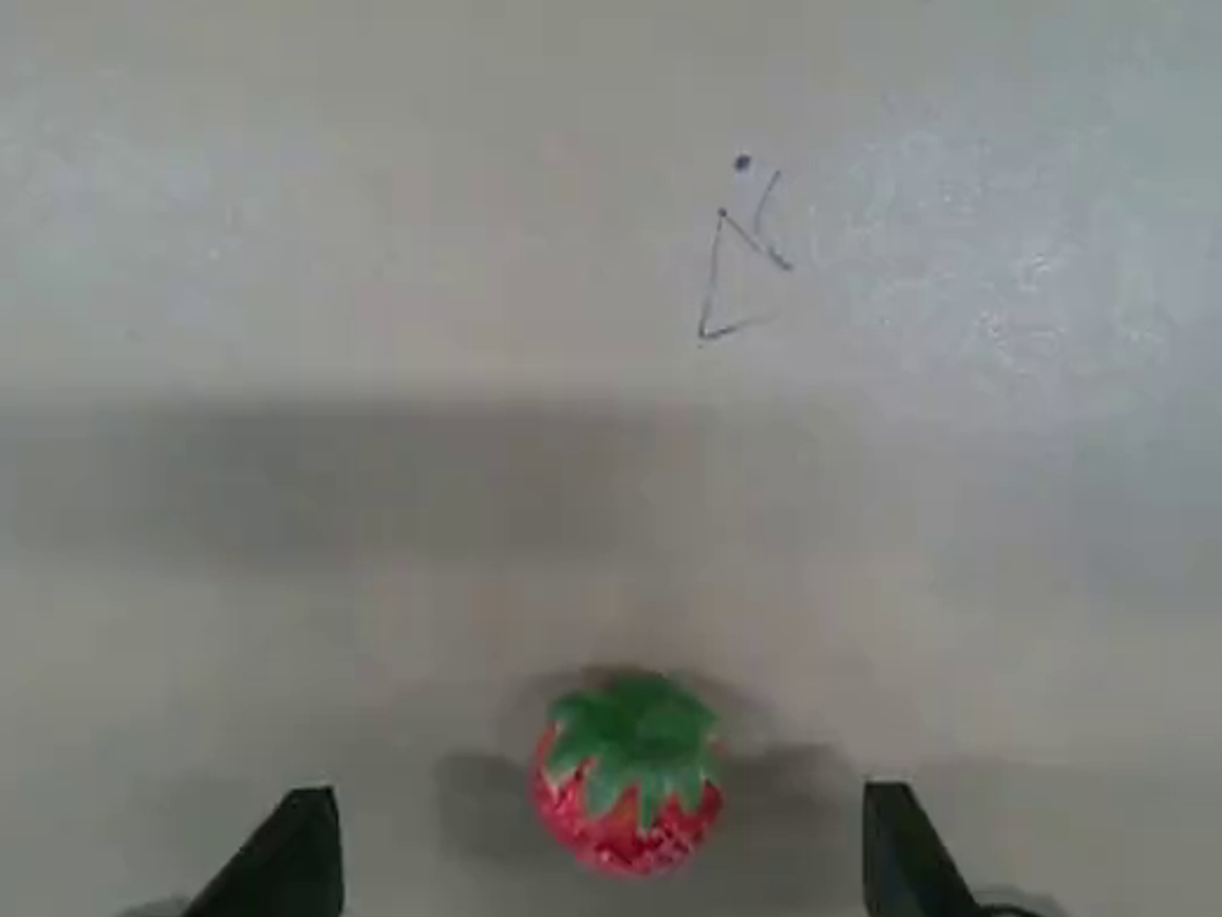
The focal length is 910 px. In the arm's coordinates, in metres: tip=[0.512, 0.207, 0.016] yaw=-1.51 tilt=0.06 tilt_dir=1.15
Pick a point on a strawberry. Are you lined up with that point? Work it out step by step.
Strawberry: at (626, 772)
Where the gripper would land: (608, 793)
Gap right in the picture ≈ 0.004 m
Gap up in the picture ≈ 0.008 m
Picture right, in the arm's axes = (cos(yaw), sin(yaw)) = (cos(-1.51), sin(-1.51)) = (0.061, -0.998)
Picture up, in the arm's axes = (-sin(yaw), cos(yaw)) = (0.998, 0.061)
Move = gap right * picture right + gap up * picture up = 0.004 * (0.061, -0.998) + 0.008 * (0.998, 0.061) = (0.008, -0.004) m
New position = tip + move = (0.512, 0.207) + (0.008, -0.004) = (0.520, 0.203) m
Distance to move = sqrt(0.008^2 + (-0.004)^2) = 0.009 m
Lined up (within 0.02 m)? 0.009 < 0.02, so yes
